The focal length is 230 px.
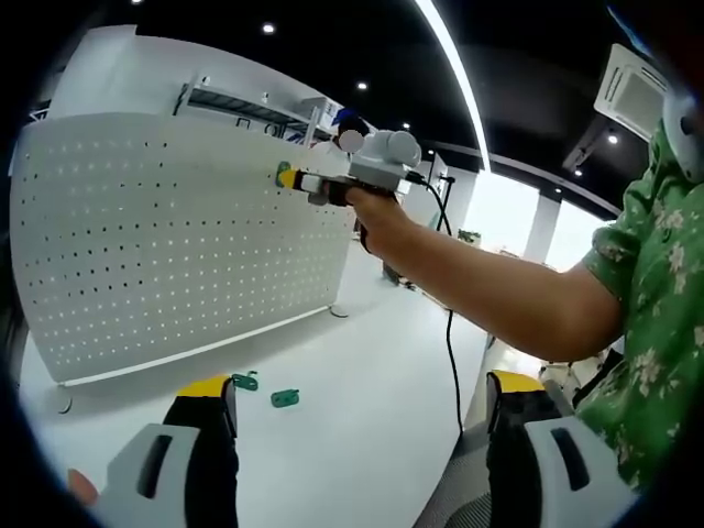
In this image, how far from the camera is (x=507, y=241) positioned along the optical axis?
4621 millimetres

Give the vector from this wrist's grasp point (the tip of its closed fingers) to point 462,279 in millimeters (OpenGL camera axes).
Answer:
(106, 40, -89)

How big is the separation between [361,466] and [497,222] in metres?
5.718

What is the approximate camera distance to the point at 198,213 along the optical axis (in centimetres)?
26.1

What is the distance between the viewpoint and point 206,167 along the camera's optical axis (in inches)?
9.54

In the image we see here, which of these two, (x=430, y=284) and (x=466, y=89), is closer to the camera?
(x=430, y=284)

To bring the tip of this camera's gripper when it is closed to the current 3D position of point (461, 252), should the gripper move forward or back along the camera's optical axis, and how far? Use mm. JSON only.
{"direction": "forward", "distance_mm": 96}

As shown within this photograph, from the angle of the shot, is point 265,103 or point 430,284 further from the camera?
point 265,103

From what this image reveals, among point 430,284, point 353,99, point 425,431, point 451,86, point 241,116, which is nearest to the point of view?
point 430,284

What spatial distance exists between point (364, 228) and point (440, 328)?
0.507m

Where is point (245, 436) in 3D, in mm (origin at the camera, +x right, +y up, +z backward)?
(-148, -220, -222)

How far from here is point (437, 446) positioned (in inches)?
10.63

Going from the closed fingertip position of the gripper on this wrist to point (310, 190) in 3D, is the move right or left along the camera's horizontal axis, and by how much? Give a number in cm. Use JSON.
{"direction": "left", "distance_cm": 5.8}

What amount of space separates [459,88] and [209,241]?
3.463 meters

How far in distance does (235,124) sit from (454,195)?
4.865 m

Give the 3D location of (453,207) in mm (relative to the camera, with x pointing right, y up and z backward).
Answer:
(2311, 1502, -5146)

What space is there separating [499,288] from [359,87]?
3.980m

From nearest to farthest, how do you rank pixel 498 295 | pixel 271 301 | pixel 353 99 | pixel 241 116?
pixel 498 295
pixel 271 301
pixel 241 116
pixel 353 99

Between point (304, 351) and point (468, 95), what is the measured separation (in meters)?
2.837

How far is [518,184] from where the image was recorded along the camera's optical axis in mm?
4368

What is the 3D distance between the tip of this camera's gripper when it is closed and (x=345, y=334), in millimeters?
417

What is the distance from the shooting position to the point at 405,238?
0.793 feet

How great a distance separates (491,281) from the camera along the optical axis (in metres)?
0.200

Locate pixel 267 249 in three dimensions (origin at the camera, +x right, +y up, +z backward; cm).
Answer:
(-16.0, 3.6, -39.0)

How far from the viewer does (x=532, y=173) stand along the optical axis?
363.3 centimetres

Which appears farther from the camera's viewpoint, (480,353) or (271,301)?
(480,353)

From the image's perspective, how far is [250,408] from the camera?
0.878 feet
